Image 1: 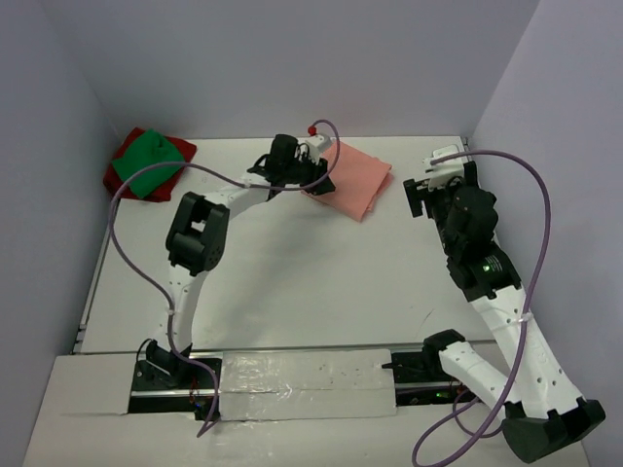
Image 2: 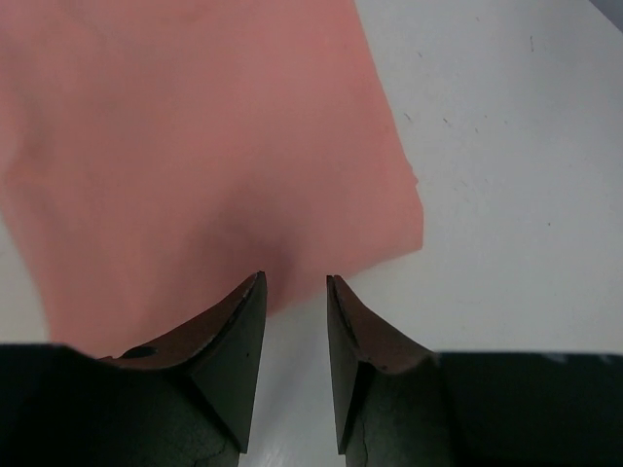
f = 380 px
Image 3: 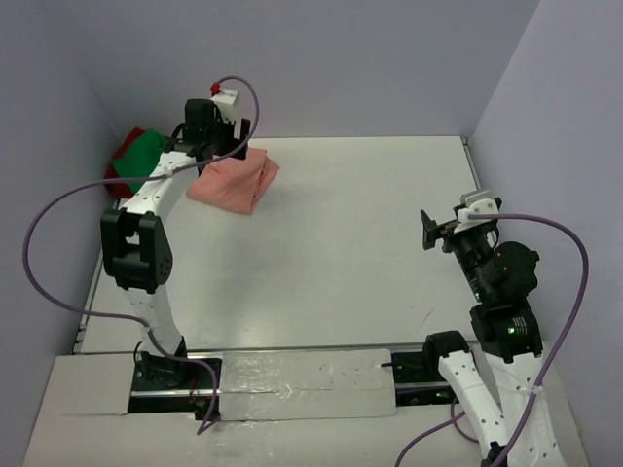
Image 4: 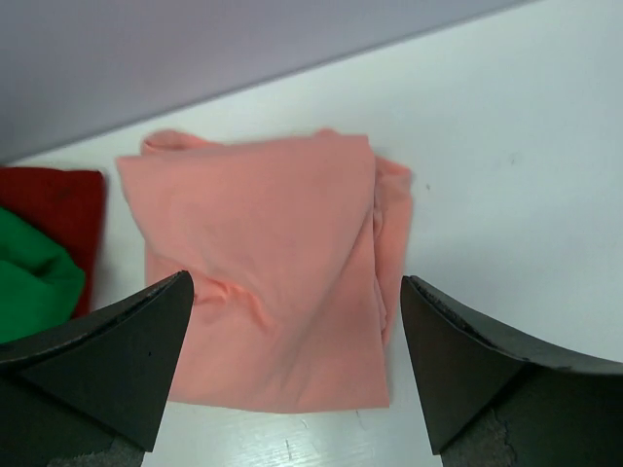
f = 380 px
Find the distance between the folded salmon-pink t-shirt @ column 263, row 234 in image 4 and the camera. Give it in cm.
30.2 cm.

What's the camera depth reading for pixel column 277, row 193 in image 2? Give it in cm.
22.0 cm.

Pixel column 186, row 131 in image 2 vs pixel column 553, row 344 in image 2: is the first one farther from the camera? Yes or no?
No.

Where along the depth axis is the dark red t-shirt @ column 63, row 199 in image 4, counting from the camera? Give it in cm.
33.1 cm.

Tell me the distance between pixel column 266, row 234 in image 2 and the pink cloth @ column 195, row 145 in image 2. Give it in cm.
6.1 cm.

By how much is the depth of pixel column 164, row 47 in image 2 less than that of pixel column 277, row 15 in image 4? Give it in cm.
7.8 cm.

